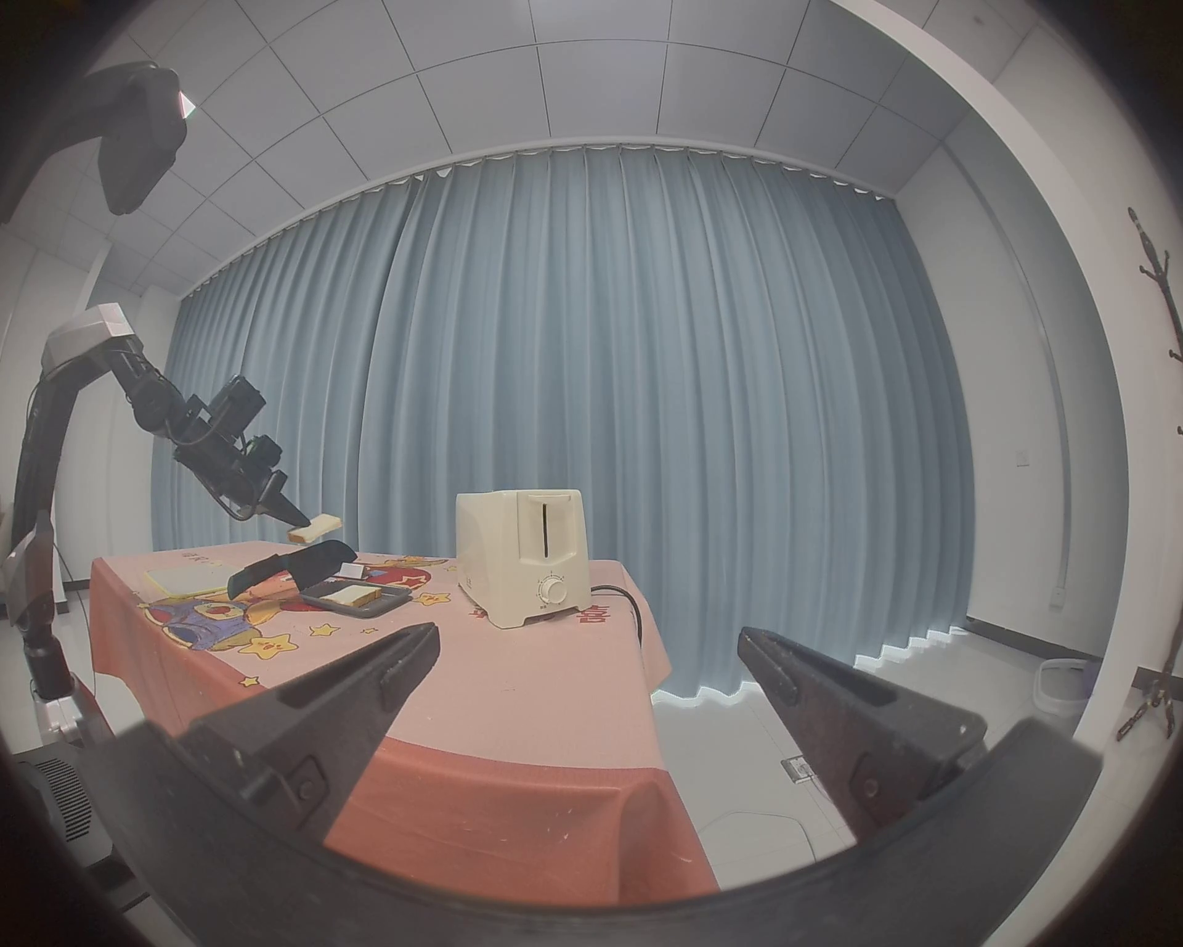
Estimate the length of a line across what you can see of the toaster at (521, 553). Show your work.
Actual span ~ 15.2 cm
Edges: (517, 490), (527, 617)
Span in pixels = sqrt((527 - 517)**2 + (617 - 490)**2) = 127 px
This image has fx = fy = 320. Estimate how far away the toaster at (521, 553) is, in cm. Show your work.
Distance = focal length * actual span / span in pixels = 320 * 15.2 / 127 = 38.3 cm
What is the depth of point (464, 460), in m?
1.271
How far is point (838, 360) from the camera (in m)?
1.223
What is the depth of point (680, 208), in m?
1.312
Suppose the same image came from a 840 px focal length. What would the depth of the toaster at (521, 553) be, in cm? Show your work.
Distance = focal length * actual span / span in pixels = 840 * 15.2 / 127 = 100.5 cm
